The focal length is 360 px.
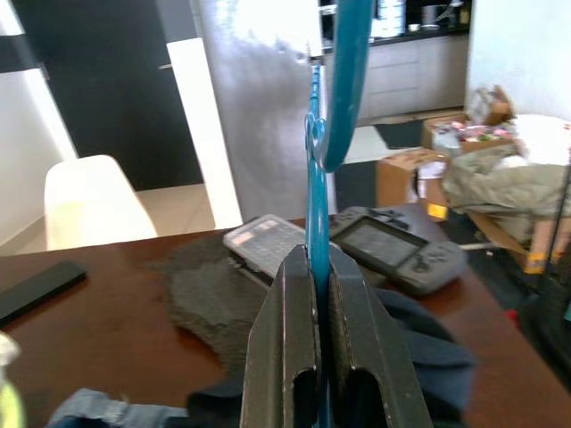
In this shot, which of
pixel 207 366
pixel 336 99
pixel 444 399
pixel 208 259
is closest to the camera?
pixel 336 99

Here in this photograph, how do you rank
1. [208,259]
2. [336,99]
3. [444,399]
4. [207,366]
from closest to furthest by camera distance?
[336,99] → [444,399] → [207,366] → [208,259]

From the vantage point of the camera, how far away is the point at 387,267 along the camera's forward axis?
1.454 feet

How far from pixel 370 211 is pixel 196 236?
1.018 feet

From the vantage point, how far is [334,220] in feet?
1.785

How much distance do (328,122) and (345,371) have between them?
4.6 cm

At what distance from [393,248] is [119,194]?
0.960 m

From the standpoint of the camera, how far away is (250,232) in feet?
1.666

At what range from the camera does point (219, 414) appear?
0.275 metres

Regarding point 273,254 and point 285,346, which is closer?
point 285,346

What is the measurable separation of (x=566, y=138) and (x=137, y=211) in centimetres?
161.3

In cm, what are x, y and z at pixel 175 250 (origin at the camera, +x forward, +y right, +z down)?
(57.1, -17.3, 6.2)

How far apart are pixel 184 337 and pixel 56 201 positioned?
926 millimetres

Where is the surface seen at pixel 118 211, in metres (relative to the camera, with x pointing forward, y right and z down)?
(1.158, -0.535, 0.002)

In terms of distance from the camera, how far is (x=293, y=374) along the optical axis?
63mm

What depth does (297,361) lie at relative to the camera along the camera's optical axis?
6.5cm

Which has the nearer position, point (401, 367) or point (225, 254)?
point (401, 367)

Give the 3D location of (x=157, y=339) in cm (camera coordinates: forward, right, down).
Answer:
(43.9, -15.5, 15.6)

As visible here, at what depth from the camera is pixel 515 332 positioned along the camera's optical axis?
0.368m

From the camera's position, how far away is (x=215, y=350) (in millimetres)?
393

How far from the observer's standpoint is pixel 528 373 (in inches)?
12.87

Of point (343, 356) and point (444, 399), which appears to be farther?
point (444, 399)
